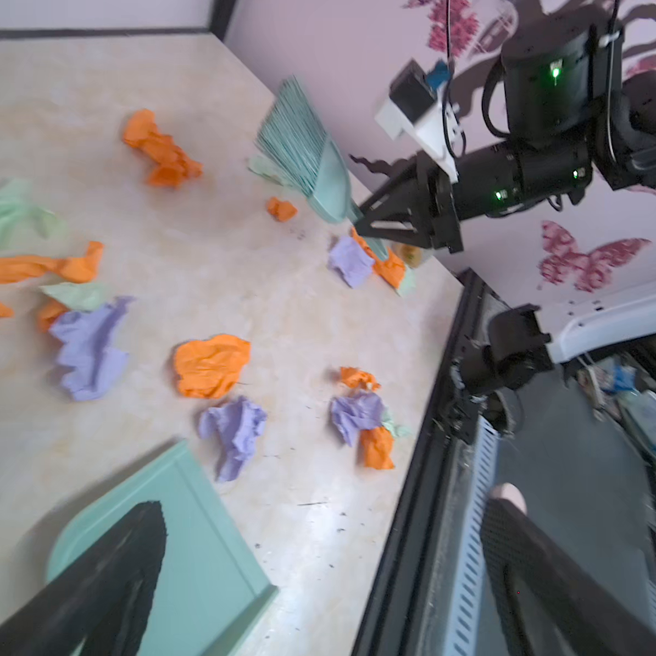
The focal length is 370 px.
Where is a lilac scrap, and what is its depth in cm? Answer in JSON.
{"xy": [85, 331], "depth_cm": 31.6}
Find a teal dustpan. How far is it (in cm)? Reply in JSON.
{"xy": [217, 591], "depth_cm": 29.5}
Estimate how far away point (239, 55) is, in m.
0.81
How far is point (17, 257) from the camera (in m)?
0.32
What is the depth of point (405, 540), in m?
0.41
